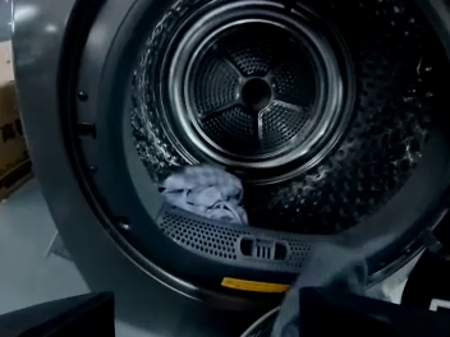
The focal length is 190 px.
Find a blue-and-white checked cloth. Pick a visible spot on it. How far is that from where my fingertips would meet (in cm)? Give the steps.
Where the fingertips would meet: pixel (217, 287), depth ≈ 11.0 cm
Blue-and-white checked cloth: pixel (206, 190), depth ≈ 31.6 cm
Ahead = object depth - fingertip depth = 31.6 - 11.0 = 20.6 cm
Right of the fingertips ≈ -0.5 cm
Down from the fingertips ≈ -6.6 cm
Straight-line distance = sqrt(ahead^2 + right^2 + down^2) = sqrt(20.6^2 + (-0.5)^2 + (-6.6)^2) = 21.6 cm
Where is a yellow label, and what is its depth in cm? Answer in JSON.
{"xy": [252, 286], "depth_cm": 26.5}
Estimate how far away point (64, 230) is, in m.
0.227
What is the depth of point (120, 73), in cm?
12.4
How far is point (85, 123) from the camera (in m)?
0.148
